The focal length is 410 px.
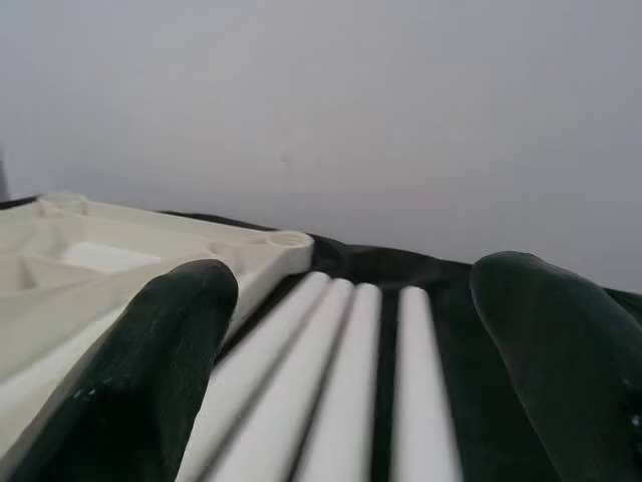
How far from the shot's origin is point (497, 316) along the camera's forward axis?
0.092 meters

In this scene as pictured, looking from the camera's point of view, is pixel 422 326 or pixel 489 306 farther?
pixel 422 326

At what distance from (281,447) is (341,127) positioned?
41.6 cm

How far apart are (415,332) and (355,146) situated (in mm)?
287

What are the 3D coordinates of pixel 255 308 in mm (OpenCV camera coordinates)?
(-57, 62, 350)

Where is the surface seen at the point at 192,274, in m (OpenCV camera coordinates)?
(-0.026, 0.008, 0.083)

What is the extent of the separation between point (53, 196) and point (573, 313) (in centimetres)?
60.5

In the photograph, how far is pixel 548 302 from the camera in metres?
0.075

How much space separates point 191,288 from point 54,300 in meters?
0.302

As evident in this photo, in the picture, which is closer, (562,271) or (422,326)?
(562,271)

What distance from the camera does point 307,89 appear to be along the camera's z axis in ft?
1.708

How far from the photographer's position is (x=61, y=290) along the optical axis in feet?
1.070

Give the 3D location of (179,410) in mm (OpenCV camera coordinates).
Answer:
(-24, 29, 68)

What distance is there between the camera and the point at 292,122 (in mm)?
539

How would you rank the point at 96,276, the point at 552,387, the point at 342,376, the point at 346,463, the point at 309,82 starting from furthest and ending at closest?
the point at 309,82, the point at 96,276, the point at 342,376, the point at 346,463, the point at 552,387

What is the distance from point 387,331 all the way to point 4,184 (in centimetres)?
74.5

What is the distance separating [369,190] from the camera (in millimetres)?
541

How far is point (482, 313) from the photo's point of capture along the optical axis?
0.326 feet

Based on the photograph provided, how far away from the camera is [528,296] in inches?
3.17

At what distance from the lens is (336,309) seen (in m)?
0.343

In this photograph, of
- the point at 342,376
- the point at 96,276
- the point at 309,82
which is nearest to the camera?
the point at 342,376

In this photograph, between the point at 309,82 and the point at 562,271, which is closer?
the point at 562,271

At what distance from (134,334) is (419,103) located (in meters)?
0.488
